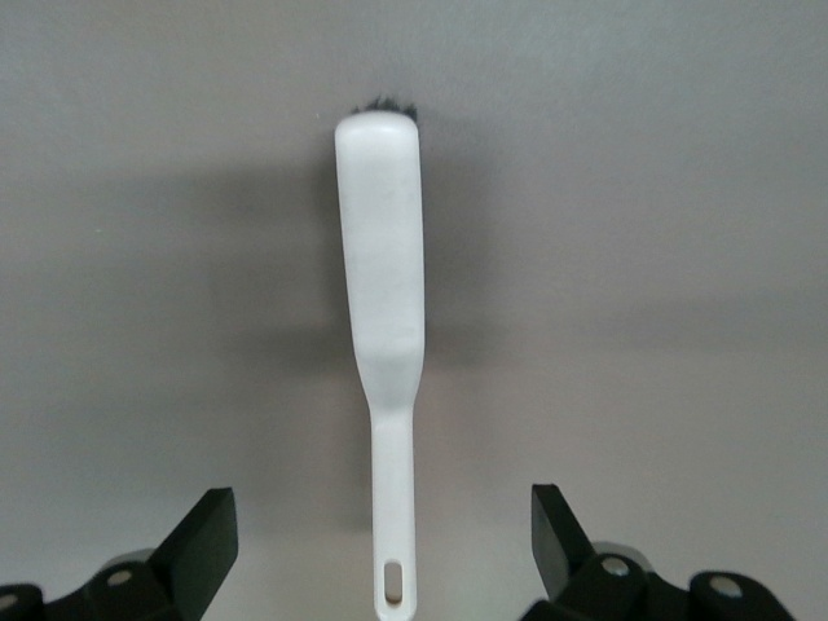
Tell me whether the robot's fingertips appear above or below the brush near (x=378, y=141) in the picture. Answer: below
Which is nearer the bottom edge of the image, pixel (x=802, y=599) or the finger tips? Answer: pixel (x=802, y=599)
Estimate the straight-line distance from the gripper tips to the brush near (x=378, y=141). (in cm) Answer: 15.0
